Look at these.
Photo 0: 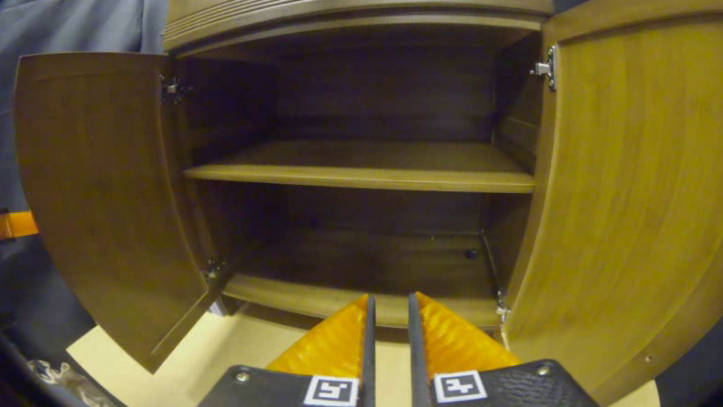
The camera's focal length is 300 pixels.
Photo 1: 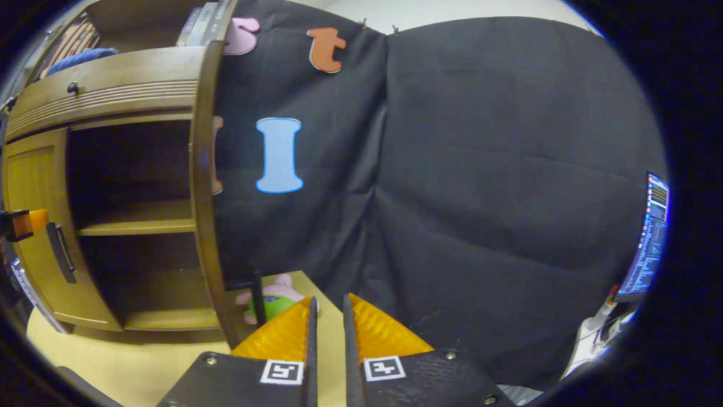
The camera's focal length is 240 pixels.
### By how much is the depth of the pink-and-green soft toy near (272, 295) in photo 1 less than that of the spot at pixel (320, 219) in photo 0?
21.8 centimetres

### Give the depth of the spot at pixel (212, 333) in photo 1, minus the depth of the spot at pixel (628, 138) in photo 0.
27.4 centimetres

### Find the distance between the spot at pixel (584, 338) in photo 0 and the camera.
17.4 centimetres

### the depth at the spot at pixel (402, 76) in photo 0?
53.1 centimetres

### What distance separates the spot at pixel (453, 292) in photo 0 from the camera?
52.7 centimetres

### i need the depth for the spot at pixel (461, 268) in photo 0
60.1 centimetres

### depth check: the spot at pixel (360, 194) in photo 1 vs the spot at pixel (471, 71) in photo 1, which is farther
The spot at pixel (360, 194) in photo 1

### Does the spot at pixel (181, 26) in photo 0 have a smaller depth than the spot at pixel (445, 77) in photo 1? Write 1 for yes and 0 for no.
1

